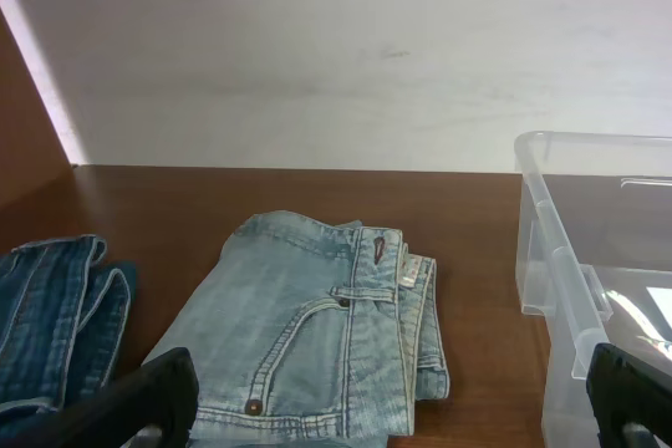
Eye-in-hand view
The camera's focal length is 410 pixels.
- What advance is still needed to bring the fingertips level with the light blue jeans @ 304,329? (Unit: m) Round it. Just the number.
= 0.16
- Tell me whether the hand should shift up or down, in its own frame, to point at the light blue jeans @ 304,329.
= down
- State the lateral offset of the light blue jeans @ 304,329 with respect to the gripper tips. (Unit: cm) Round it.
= left: 7
